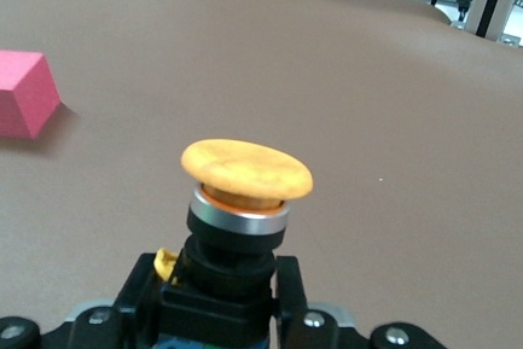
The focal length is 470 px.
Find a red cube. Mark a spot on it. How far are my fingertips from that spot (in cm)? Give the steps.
Where the fingertips would meet: pixel (218, 300), depth ≈ 16.4 cm
Red cube: pixel (6, 93), depth ≈ 40.2 cm
Forward = object depth - fingertip depth = 40.2 - 16.4 = 23.8 cm
Right of the fingertips ≈ -19.8 cm
Down from the fingertips ≈ -8.8 cm
Distance = √(forward² + right² + down²) = √(23.8² + (-19.8)² + (-8.8)²) = 32.2 cm
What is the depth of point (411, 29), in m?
0.563
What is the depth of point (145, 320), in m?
0.134
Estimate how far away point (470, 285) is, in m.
0.318
